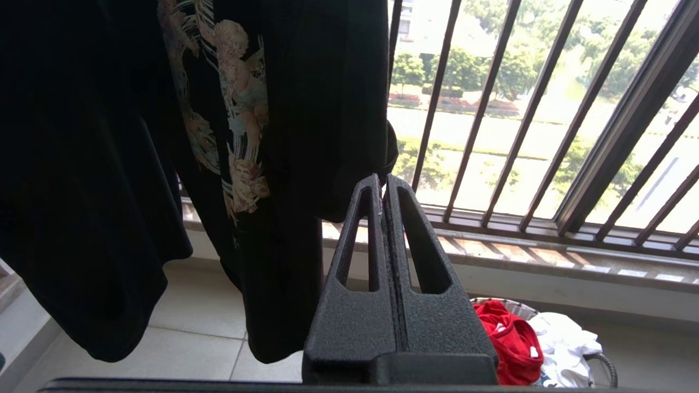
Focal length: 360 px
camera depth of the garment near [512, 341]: 763 millimeters.
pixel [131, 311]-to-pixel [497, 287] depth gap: 662 millimeters.
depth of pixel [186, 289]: 1274 millimeters.
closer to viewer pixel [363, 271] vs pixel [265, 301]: Pixel [265, 301].
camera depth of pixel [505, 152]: 1027 millimeters.
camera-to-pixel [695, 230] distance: 1095 millimeters.
